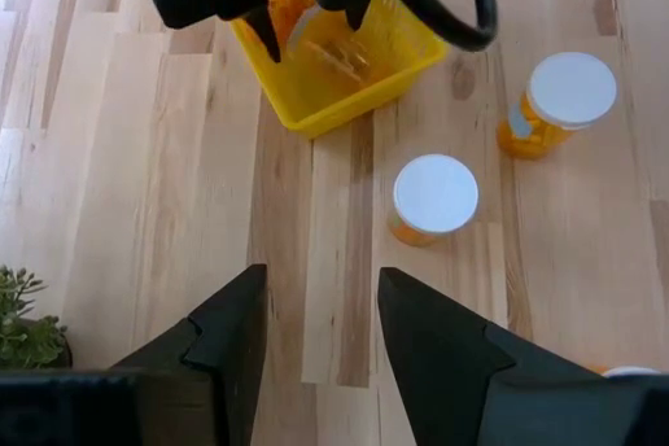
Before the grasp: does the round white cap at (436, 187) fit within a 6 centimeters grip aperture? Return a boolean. true
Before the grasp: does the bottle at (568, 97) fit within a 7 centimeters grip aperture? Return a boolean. true
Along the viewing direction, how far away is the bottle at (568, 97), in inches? 9.3 inches
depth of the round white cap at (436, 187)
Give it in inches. 9.2 inches
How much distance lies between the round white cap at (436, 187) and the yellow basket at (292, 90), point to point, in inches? 5.8 inches
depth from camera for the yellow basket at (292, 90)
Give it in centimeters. 32.7 centimeters
